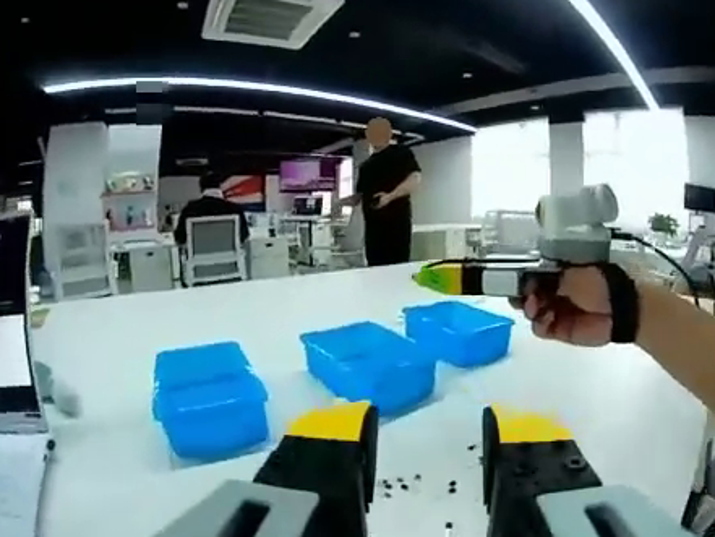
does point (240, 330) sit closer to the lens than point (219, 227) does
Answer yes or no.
Yes
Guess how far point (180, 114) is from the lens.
About 4.24 m from the camera.
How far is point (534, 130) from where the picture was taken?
About 4.41 m.
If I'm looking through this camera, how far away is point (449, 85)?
I'd say 3.69 m.
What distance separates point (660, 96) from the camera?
About 2.64 m from the camera.
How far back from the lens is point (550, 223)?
That's 0.27 m.
